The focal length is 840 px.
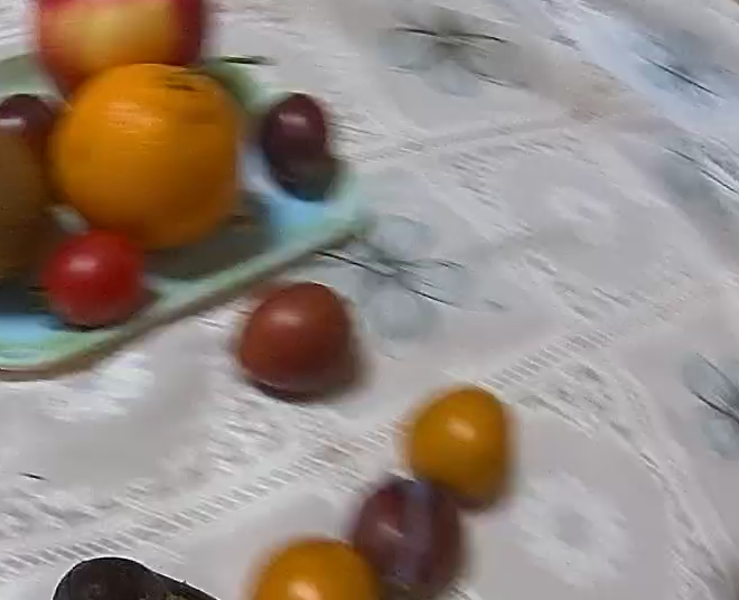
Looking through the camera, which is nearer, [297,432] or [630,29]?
[297,432]

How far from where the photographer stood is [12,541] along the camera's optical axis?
20.5 centimetres

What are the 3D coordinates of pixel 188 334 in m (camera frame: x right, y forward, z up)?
(-0.062, 0.285, -0.012)

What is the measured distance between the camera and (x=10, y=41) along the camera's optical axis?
347 mm

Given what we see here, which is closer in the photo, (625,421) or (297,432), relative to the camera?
(297,432)

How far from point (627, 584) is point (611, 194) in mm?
226

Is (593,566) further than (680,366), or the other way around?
(680,366)

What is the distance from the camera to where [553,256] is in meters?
0.38

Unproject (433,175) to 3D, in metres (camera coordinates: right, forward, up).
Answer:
(0.031, 0.390, 0.059)

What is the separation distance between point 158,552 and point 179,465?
32 millimetres

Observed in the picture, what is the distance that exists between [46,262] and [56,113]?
66 mm

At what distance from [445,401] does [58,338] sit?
12.9 cm

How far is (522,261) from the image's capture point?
1.210 feet

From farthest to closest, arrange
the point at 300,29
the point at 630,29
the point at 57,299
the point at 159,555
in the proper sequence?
the point at 630,29 > the point at 300,29 > the point at 57,299 > the point at 159,555

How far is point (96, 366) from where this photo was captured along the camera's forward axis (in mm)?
263

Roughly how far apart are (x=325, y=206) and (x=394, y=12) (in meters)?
0.15

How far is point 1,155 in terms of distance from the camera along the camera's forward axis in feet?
0.83

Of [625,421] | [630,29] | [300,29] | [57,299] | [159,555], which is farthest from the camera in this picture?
[630,29]

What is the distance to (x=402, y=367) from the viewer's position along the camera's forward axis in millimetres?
307

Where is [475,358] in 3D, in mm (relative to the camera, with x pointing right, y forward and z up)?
(41, 321, -22)

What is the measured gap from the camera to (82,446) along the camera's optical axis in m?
0.24

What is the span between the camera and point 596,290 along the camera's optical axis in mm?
377

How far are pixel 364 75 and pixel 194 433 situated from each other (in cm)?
23.3
